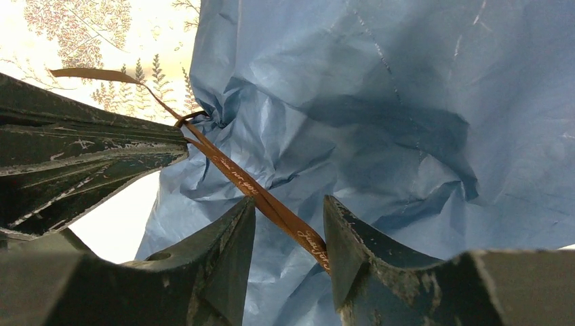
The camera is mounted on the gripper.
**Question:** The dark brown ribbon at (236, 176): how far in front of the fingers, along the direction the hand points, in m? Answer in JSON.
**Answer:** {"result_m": 0.014}

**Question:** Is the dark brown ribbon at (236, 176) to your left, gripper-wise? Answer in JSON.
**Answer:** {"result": true}

